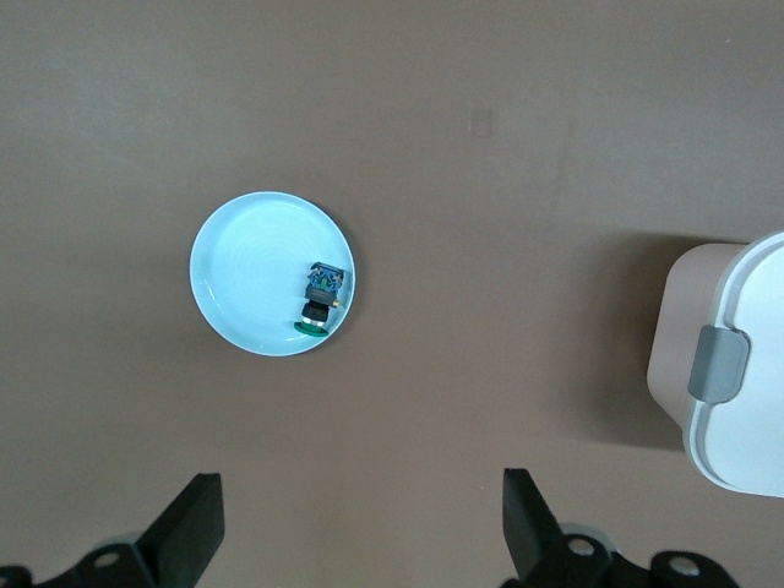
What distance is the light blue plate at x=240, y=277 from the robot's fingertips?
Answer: The light blue plate at x=240, y=277 is 417 millimeters away.
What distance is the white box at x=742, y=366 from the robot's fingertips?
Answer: The white box at x=742, y=366 is 372 millimeters away.
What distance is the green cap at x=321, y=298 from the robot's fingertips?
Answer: The green cap at x=321, y=298 is 359 millimeters away.
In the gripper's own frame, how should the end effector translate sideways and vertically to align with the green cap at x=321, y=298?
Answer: You'd move 70 millimeters left and 33 millimeters up.
